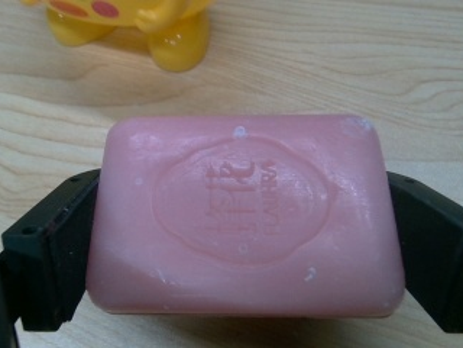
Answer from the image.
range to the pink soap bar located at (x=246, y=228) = 7 centimetres
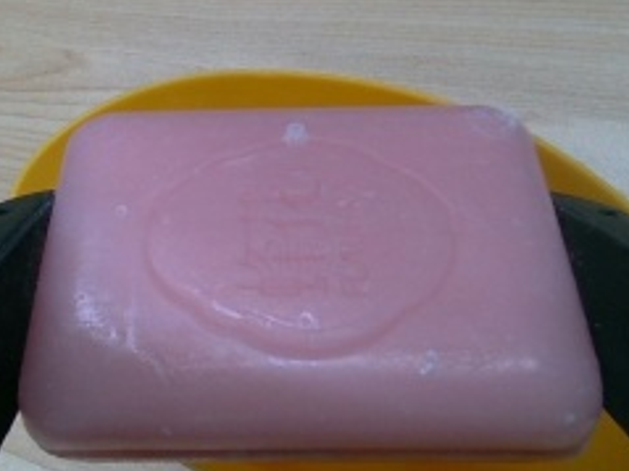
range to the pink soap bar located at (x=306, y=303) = 7 centimetres
